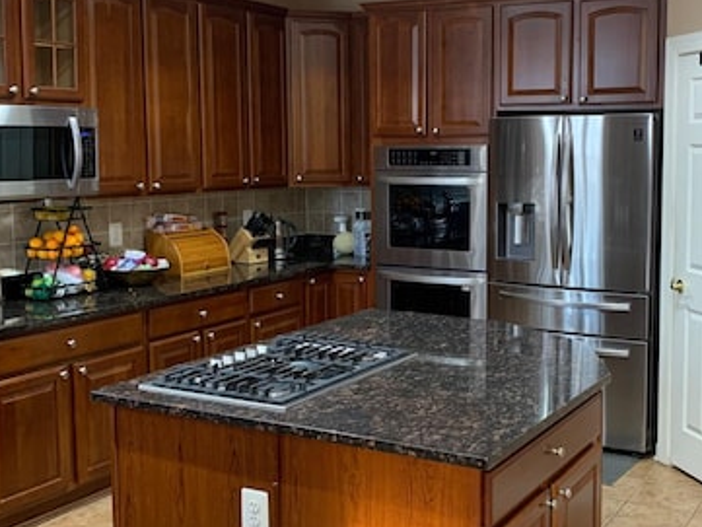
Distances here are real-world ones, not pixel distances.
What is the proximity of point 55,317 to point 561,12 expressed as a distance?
2952 mm

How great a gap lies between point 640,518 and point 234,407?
7.38ft

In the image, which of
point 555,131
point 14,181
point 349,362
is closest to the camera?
point 349,362

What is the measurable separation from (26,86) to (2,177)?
411mm

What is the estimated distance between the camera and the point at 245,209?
589 centimetres

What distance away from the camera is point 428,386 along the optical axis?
259 centimetres

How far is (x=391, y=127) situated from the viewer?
5335 millimetres

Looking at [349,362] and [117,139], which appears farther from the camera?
[117,139]

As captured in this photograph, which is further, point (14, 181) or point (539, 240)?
point (539, 240)

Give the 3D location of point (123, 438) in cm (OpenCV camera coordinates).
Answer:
(-64, 49, 262)

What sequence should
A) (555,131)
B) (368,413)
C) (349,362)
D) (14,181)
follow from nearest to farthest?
(368,413)
(349,362)
(14,181)
(555,131)

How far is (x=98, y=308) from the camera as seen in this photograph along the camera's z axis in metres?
4.09

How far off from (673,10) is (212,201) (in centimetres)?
288

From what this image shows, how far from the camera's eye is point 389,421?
2.27m

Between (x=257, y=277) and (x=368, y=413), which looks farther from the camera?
(x=257, y=277)

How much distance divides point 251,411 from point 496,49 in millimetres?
3222

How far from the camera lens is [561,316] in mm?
4750

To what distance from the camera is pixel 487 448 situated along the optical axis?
2.06 meters

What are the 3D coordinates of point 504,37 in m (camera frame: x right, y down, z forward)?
(0.85, -1.24, 4.94)

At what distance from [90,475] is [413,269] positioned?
2.12m

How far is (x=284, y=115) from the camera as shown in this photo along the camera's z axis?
567cm

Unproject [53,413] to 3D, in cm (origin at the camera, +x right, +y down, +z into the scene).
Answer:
(-124, 63, 390)

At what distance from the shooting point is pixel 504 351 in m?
3.02
